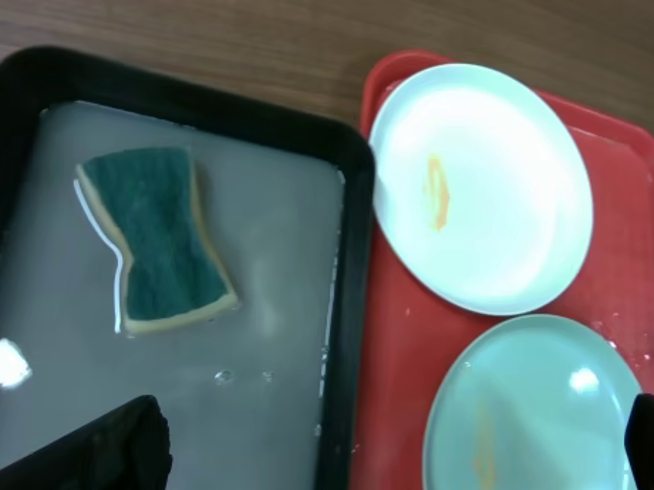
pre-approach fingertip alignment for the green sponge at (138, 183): Left 5.1 in / up 0.1 in.
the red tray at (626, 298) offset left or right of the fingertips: Right 7.5 in.
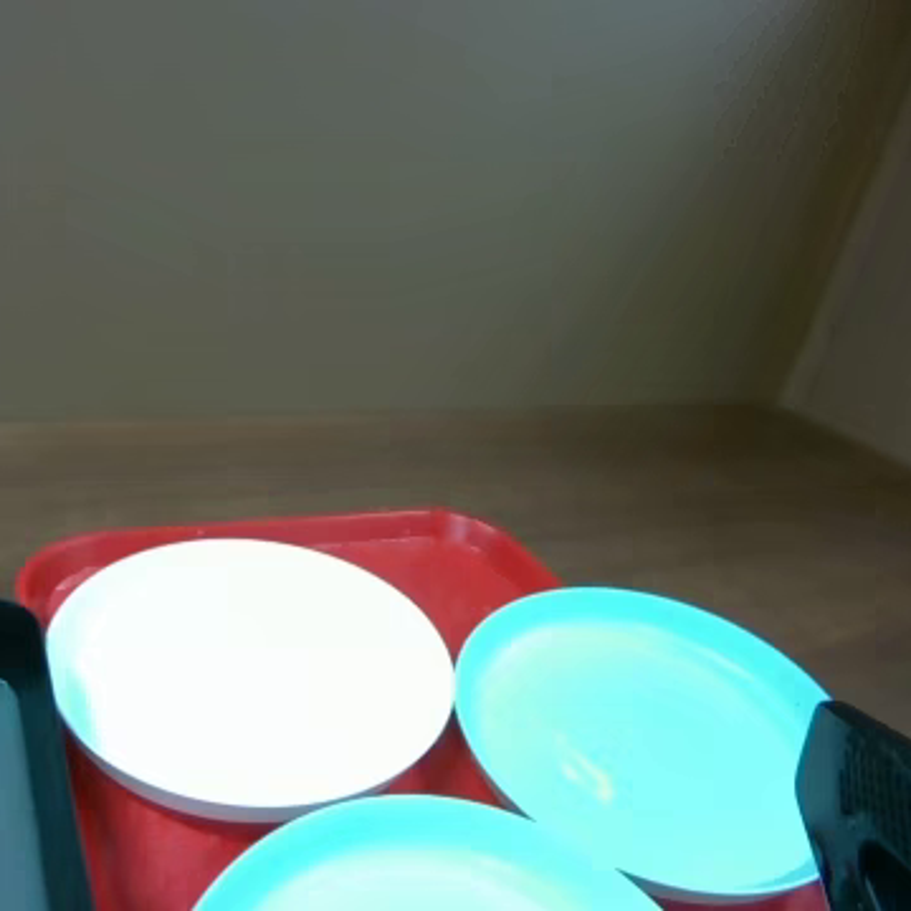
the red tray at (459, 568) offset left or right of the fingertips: Right 1.7 in.
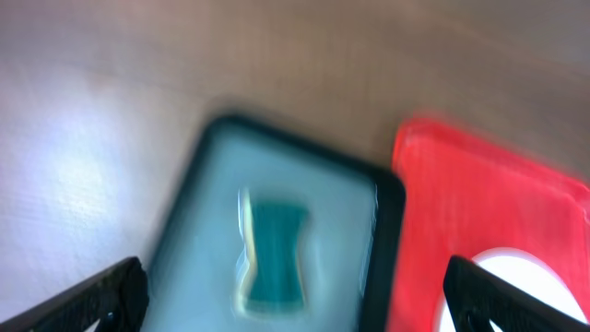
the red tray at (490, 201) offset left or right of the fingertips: Right 8.9 in.
